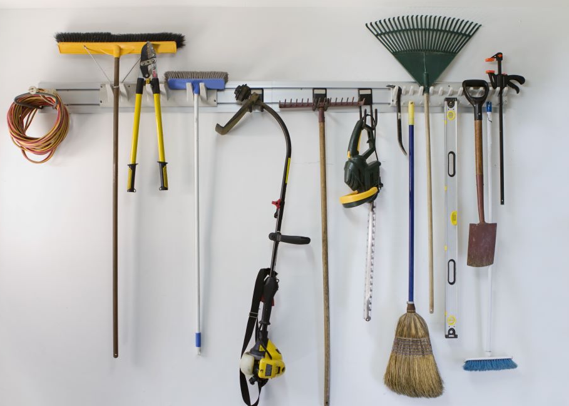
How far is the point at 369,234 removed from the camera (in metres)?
1.70

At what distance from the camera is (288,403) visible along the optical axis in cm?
170

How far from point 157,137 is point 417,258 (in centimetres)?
137

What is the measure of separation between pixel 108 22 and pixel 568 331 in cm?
268

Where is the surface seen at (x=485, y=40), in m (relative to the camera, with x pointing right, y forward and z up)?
(0.99, 1.86, 0.80)

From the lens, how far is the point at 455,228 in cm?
174

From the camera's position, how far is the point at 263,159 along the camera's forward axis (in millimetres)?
1767

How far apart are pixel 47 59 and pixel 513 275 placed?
249cm

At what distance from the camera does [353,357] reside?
1.73 m

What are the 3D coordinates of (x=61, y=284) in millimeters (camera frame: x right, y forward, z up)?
(-1059, 1707, -389)

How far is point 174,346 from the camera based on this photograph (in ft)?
5.57

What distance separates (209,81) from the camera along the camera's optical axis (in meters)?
1.68

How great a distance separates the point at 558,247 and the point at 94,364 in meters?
2.29

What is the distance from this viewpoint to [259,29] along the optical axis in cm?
181

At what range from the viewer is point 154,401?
1.68 metres

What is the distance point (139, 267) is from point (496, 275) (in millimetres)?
1709

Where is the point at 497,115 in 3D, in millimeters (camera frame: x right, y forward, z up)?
(1043, 1842, 428)

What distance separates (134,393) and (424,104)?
6.30 feet
